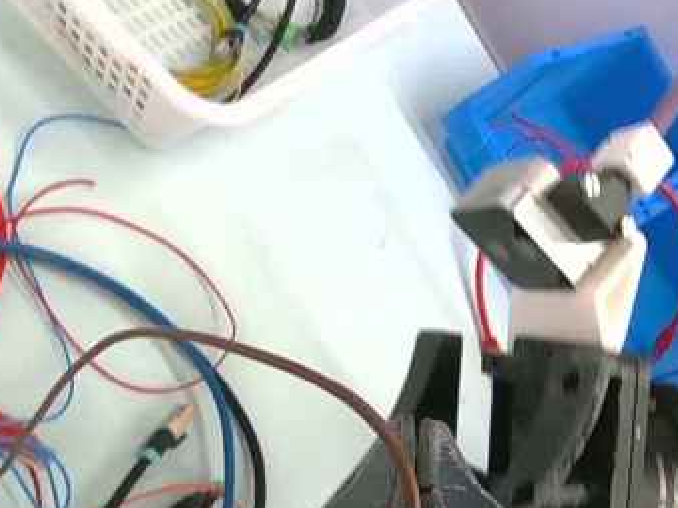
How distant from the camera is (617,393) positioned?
0.199 m

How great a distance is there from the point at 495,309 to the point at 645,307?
21.4 centimetres

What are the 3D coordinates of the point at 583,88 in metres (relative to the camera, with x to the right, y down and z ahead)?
(0.252, -0.170, 0.802)

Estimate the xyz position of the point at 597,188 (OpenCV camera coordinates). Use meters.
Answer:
(0.078, -0.020, 0.232)

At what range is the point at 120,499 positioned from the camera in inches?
16.47

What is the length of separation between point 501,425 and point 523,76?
16.46 inches

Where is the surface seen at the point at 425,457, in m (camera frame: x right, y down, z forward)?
(0.014, 0.032, 0.118)

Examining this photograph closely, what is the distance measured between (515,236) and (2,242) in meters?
0.309

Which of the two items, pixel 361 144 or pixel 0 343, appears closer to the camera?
pixel 0 343

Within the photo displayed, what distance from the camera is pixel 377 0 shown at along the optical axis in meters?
0.690

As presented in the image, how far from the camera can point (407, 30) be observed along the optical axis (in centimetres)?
73.7

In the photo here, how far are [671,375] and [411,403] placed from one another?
446 millimetres

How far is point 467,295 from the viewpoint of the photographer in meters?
0.636

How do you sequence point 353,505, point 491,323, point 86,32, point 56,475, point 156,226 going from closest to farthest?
point 353,505
point 56,475
point 86,32
point 156,226
point 491,323

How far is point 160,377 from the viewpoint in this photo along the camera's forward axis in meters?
0.471

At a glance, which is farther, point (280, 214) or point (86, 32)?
point (280, 214)

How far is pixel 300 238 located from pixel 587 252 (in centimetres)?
34.2

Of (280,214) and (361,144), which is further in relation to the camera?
(361,144)

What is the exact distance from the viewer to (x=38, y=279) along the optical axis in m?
0.460

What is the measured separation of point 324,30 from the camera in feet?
2.160

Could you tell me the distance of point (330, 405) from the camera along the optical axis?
524 millimetres

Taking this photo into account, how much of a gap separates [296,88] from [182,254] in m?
0.128

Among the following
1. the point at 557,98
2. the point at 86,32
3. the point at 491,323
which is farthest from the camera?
the point at 557,98
